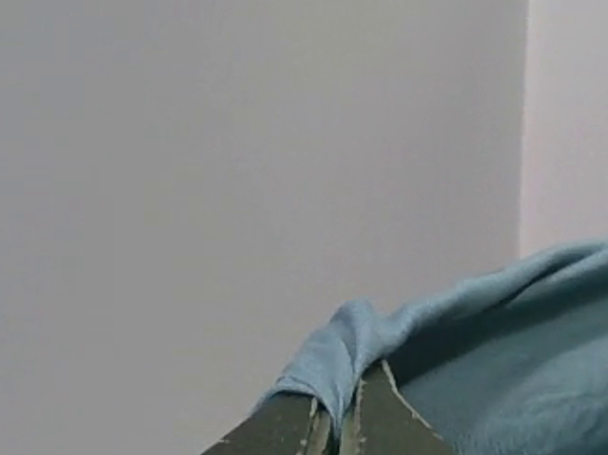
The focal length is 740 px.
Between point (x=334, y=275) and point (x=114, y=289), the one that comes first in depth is point (x=114, y=289).
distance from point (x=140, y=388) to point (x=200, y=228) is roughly 13.9 cm
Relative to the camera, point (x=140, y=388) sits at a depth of 60.5 cm.
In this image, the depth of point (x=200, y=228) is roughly 62.4 cm.
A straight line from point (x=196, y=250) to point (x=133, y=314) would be 7.4 cm long.
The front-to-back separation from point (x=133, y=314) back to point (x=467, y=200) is 28.9 cm.
